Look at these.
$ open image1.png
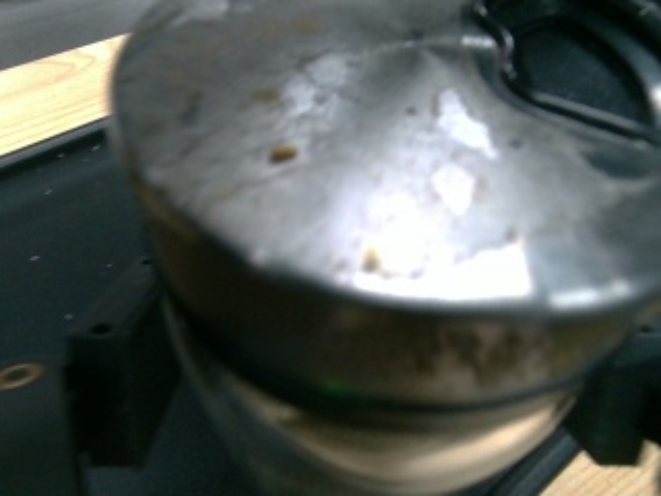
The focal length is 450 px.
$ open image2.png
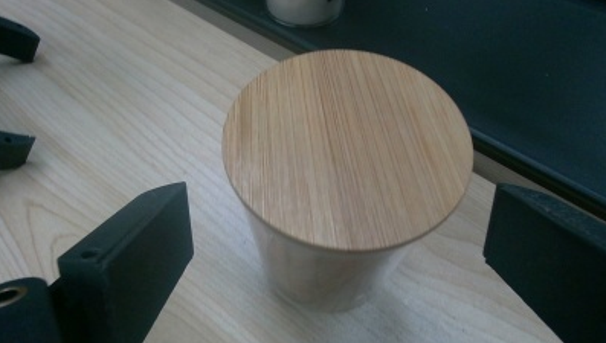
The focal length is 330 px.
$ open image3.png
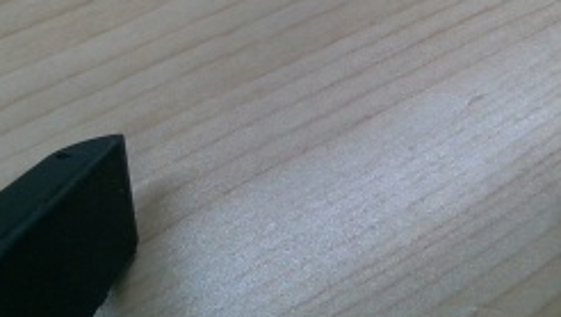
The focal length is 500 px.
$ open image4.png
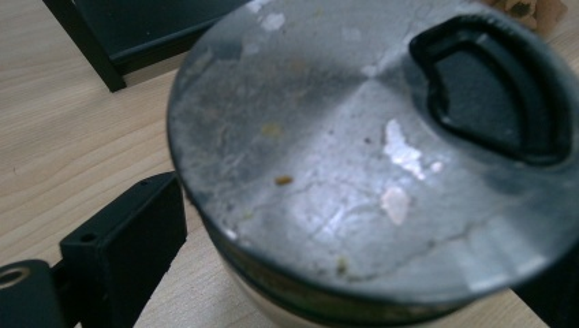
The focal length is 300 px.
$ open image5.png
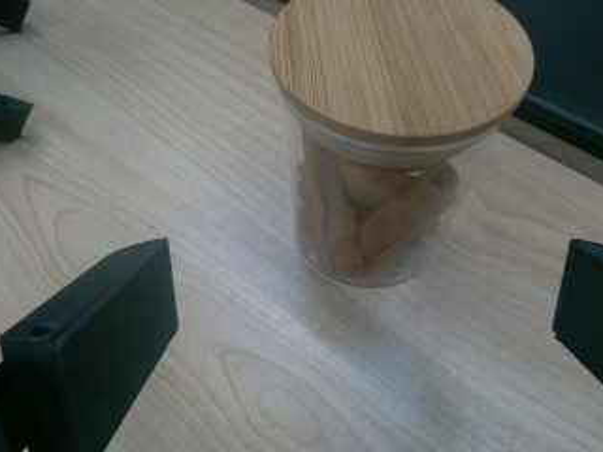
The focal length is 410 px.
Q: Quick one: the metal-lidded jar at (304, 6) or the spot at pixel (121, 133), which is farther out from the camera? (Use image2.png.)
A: metal-lidded jar at (304, 6)
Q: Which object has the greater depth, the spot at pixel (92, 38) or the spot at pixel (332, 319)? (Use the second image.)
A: spot at pixel (92, 38)
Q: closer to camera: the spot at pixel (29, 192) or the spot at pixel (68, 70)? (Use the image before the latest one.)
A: spot at pixel (29, 192)
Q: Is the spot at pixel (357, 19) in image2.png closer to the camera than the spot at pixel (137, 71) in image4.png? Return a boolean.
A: false
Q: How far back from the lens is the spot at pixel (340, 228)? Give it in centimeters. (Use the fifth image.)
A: 11.6
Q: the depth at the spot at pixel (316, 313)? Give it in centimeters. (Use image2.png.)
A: 11.6
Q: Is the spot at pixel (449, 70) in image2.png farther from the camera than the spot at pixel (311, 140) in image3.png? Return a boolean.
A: true
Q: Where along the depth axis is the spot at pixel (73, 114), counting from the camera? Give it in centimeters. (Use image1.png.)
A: 19.3
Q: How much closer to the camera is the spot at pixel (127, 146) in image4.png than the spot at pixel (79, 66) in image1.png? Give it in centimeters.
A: 6.5
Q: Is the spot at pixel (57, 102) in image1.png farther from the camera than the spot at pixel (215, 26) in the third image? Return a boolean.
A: true
